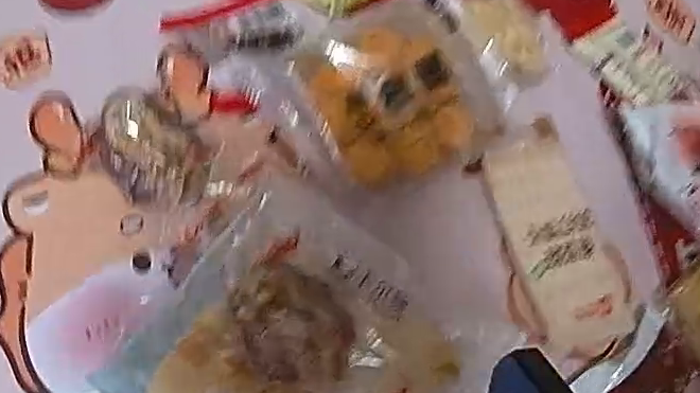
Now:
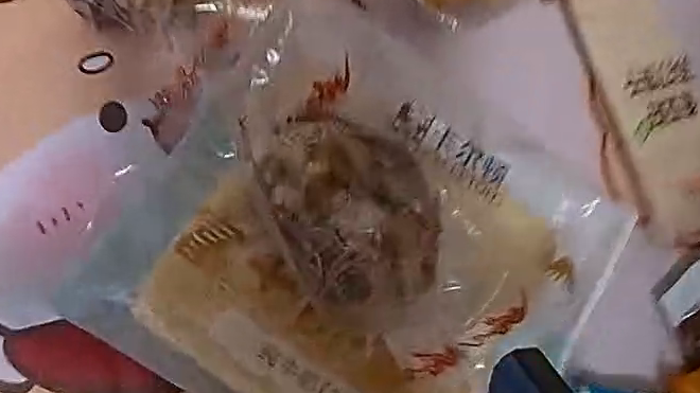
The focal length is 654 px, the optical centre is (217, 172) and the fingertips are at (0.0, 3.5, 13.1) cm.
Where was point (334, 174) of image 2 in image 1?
[276, 299]
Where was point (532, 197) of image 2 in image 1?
[430, 320]
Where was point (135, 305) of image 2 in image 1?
[149, 387]
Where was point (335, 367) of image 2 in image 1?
out of view
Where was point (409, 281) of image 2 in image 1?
[326, 370]
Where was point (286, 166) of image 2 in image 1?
[246, 295]
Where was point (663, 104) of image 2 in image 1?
[560, 248]
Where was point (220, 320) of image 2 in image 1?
out of view
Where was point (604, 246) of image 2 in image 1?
[490, 355]
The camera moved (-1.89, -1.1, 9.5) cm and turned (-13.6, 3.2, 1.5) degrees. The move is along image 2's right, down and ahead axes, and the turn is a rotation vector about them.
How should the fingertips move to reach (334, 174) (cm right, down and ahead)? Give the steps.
Match in image 1: (276, 299)
Lens distortion: small
With the camera's turn undone = (276, 299) rotated by (13.6, -3.2, -1.5) degrees = (240, 141)
Disparity in x = 240 − 334 = -94 px
Pixels from centre = 240 − 217 = 23 px
Depth = (focal length × move right − pixels from centre × move ahead) / disparity = (654 × (-1.89) − 23 × 9.5) / (-94) = (-1236.06 − 218.5) / (-94) = -1454.56 / (-94) = 15.5 cm
Right of the camera = (x − centre x) × depth / focal length = (334 − 217) × 15.5 / 654 = 2.8 cm
Down from the camera = (y − centre y) × depth / focal length = (174 − 172) × 15.5 / 654 = 0.0 cm
From the fingertips = (right, down, depth) − fingertips = (2.8, 0.0, 15.5) − (0.0, 3.5, 13.1) = (2.8, -3.5, 2.4) cm
Would the fingertips close on that exact spot? no
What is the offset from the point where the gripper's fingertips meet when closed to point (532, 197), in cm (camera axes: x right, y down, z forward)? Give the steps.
Match in image 1: (430, 320)
Lens distortion: large, but it mostly cancels out here
With the camera's turn undone = (430, 320) rotated by (13.6, -3.2, -1.5) degrees = (387, 156)
Disparity in x = 387 − 532 = -145 px
Pixels from centre = 387 − 217 = 170 px
Depth = (focal length × move right − pixels from centre × move ahead) / disparity = (654 × (-1.89) − 170 × 9.5) / (-145) = (-1236.06 − 1615) / (-145) = -2851.06 / (-145) = 19.7 cm
Right of the camera ≈ 10.4 cm
Down from the camera ≈ 0.8 cm
From the fingertips = (right, down, depth) − fingertips = (10.4, 0.8, 19.7) − (0.0, 3.5, 13.1) = (10.4, -2.7, 6.6) cm
Would the fingertips close on that exact spot? no
